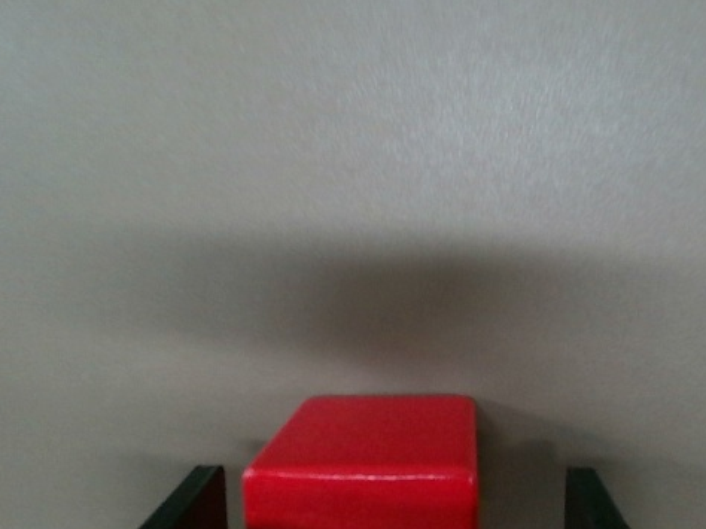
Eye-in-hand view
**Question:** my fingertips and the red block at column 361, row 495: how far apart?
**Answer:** approximately 45 millimetres

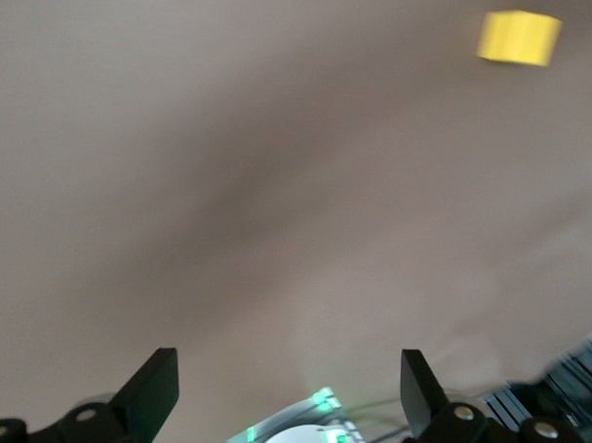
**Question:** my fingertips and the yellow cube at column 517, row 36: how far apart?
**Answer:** approximately 440 millimetres

